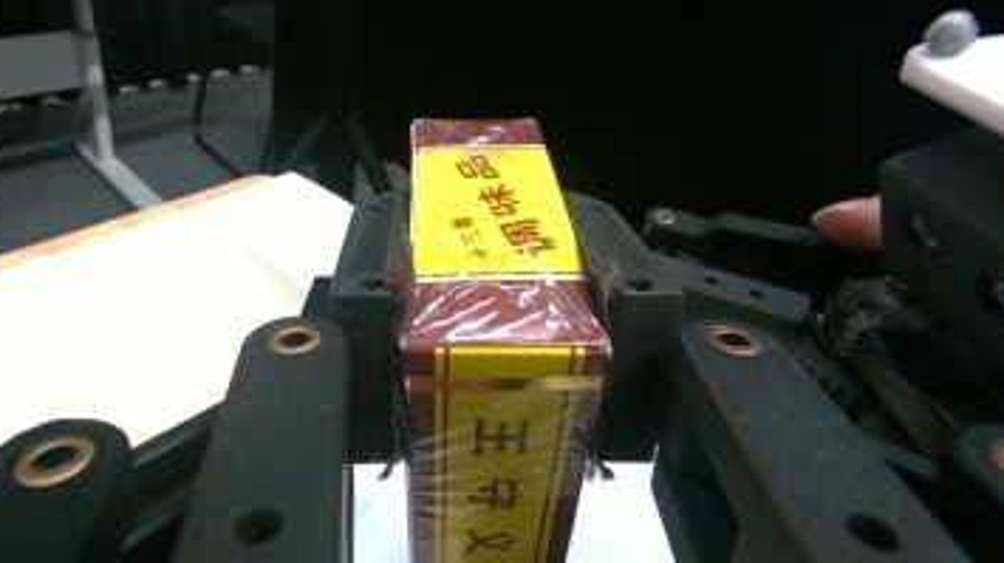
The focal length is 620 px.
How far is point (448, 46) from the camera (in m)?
1.305
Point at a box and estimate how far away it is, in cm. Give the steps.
Pixel: (502, 332)
Edge pixels: (403, 340), (606, 340)
Size in the image = 606 − 403 = 203 px
True size ≈ 2.4 cm
Distance from the camera = focal length × true size ÷ size in the image = 620 × 2.4 ÷ 203 = 7.3 cm
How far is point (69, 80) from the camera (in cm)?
164.8
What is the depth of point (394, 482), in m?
0.341
